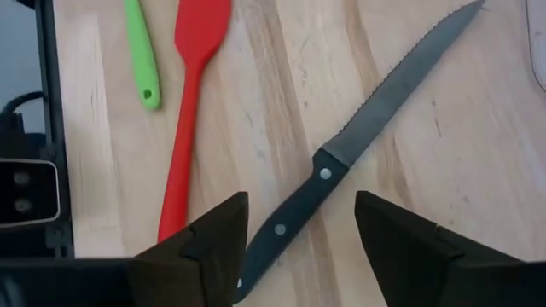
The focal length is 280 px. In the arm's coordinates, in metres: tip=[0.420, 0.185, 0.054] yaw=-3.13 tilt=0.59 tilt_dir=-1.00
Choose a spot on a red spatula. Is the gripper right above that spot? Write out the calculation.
Red spatula: at (203, 14)
Where the gripper would land: (321, 198)
Offset right in the image ≈ -0.078 m
Offset up in the image ≈ 0.125 m
Image right, in the arm's axes = (cos(yaw), sin(yaw)) = (cos(-3.13), sin(-3.13)) = (-1.000, -0.012)
Image up, in the arm's axes = (-sin(yaw), cos(yaw)) = (0.012, -1.000)
Move = offset right × image right + offset up × image up = -0.078 × (-1.000, -0.012) + 0.125 × (0.012, -1.000) = (0.080, -0.124) m
Goal = tip + move = (0.420, 0.185) + (0.080, -0.124) = (0.500, 0.061) m
Distance to move = √(0.080² + (-0.124)²) = 0.148 m
Lined up (within 0.02 m)? 0.148 ≥ 0.02, so no
